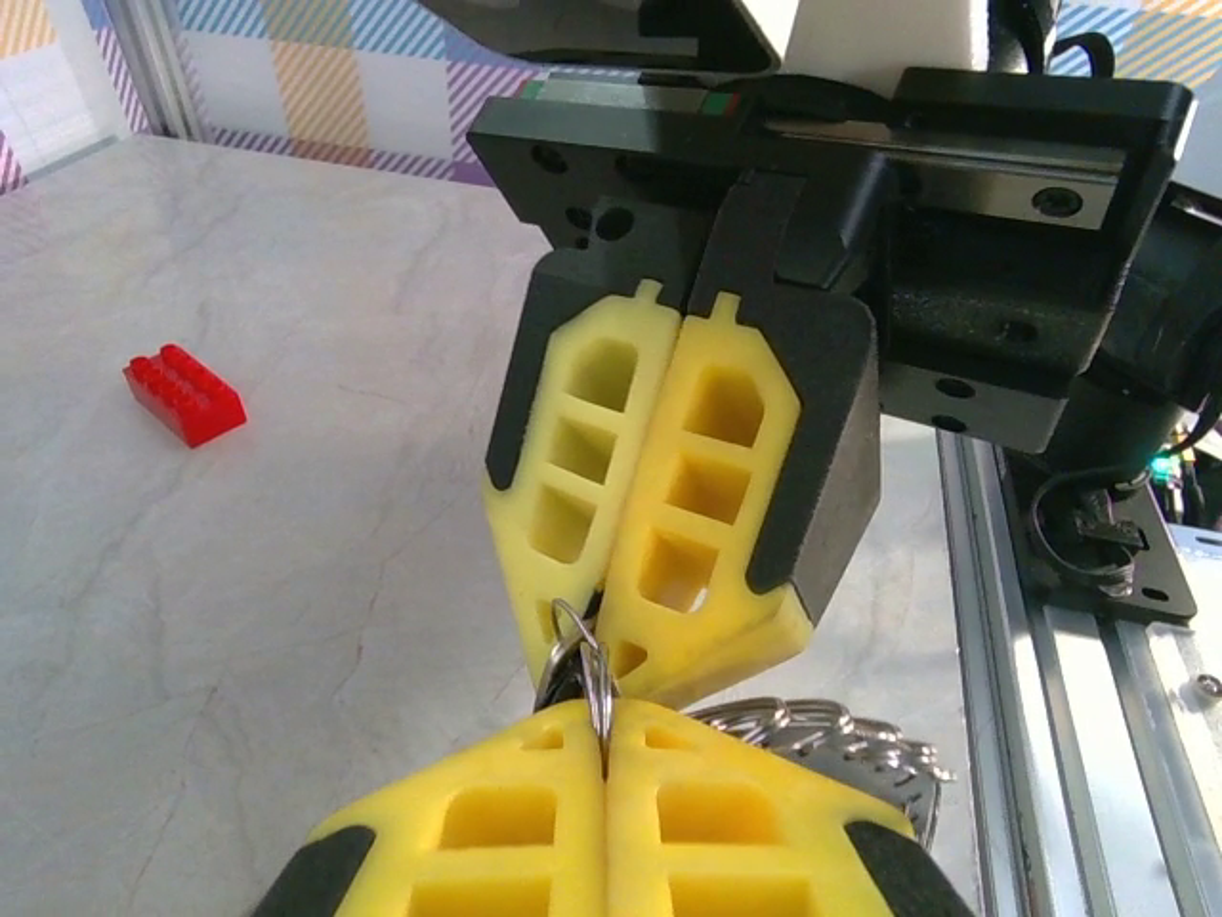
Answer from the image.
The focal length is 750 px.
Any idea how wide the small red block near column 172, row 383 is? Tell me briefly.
roughly 3.4 centimeters
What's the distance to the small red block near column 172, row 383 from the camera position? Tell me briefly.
It's roughly 38.5 centimeters from the lens.
